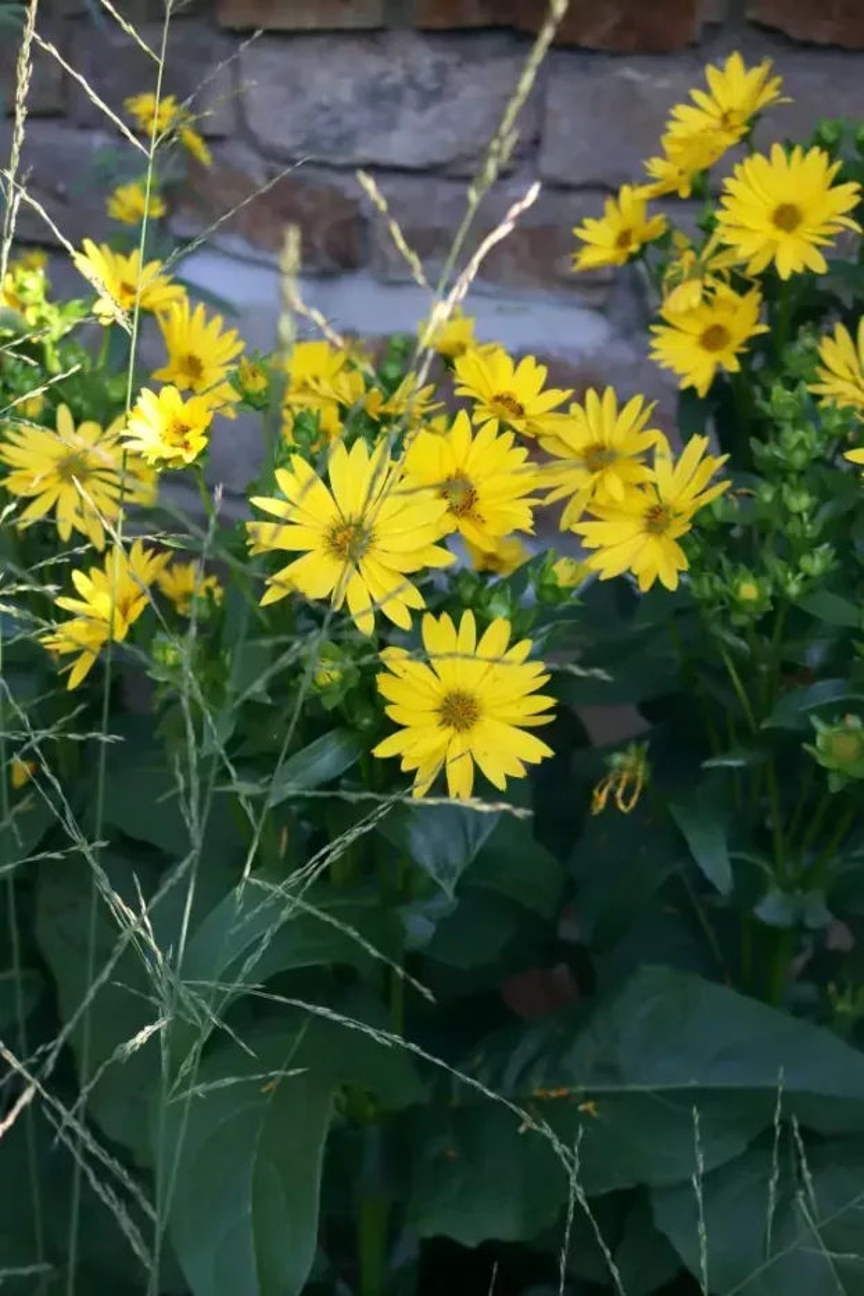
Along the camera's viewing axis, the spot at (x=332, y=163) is 105.5 centimeters out.
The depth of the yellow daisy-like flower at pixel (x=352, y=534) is 60.9 centimeters.
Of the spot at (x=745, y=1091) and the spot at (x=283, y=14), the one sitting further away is the spot at (x=283, y=14).
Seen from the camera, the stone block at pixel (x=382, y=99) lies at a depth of 102.9 centimeters.
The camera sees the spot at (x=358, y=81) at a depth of 103.0 centimeters.
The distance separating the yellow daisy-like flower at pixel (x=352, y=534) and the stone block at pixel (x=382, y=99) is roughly 52.5 centimeters.
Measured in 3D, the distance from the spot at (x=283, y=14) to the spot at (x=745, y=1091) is 72.5 centimeters.
